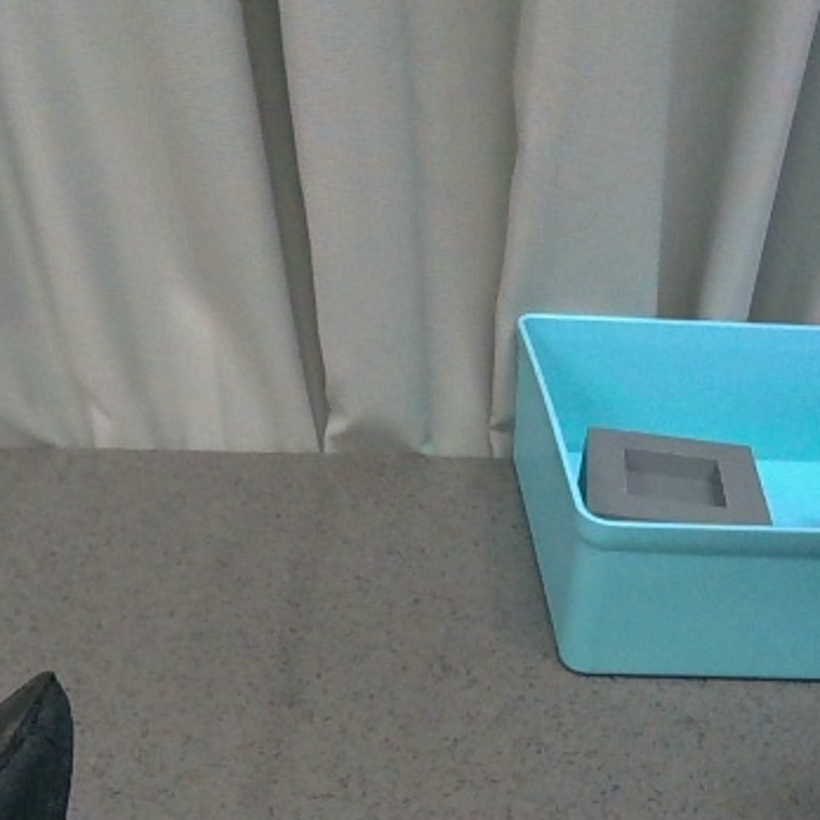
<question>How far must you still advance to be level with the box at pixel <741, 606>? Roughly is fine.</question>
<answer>29 centimeters</answer>
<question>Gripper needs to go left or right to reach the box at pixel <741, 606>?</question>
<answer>right</answer>
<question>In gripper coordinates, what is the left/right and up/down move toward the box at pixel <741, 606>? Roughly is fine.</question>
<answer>right: 17 centimeters, then down: 19 centimeters</answer>
